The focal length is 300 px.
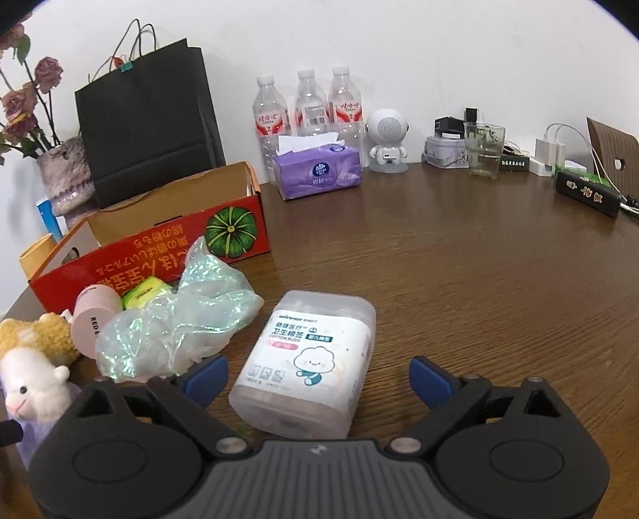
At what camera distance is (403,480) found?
45mm

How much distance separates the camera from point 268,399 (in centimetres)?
13.7

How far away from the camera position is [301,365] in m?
0.148

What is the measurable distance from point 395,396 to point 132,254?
29.7 centimetres

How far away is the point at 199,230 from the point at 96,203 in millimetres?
435

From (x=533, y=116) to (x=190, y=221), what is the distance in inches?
33.99

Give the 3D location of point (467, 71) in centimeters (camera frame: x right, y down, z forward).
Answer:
(34.4, -50.6, 48.8)

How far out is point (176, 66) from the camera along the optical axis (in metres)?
0.344

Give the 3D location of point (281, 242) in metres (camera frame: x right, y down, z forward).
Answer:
(-0.047, -0.056, 0.355)

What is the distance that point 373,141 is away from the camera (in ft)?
1.789

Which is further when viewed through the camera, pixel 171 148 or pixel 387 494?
pixel 171 148

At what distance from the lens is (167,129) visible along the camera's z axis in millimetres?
408

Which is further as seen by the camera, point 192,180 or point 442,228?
point 192,180

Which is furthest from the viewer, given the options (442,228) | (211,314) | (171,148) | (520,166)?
(520,166)

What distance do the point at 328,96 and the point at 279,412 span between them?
57.4 centimetres

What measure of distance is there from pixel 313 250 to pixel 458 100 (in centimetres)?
55.5

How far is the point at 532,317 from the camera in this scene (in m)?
0.202

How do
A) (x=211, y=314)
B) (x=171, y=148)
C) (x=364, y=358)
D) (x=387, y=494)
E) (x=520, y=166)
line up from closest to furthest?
(x=387, y=494) → (x=364, y=358) → (x=211, y=314) → (x=171, y=148) → (x=520, y=166)

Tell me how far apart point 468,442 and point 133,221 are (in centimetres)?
57.8

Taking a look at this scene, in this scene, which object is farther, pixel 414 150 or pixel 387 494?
pixel 414 150

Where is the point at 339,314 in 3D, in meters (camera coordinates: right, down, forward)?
(0.011, 0.015, 0.173)

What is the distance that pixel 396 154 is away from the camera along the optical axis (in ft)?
1.814

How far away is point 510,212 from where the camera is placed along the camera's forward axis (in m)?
0.362
